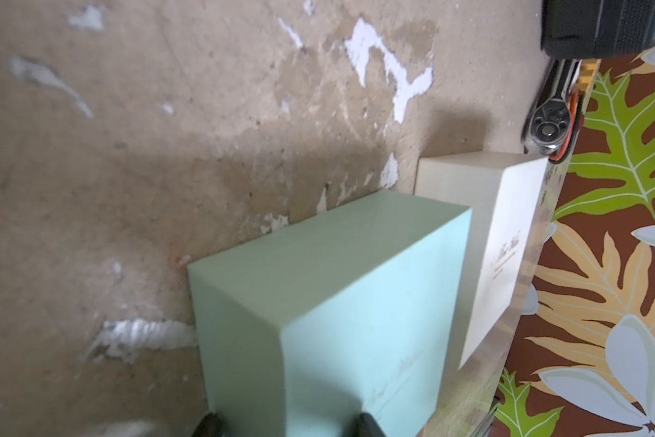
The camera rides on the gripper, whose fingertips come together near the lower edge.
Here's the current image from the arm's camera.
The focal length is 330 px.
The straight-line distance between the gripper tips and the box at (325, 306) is 4.9 centimeters.
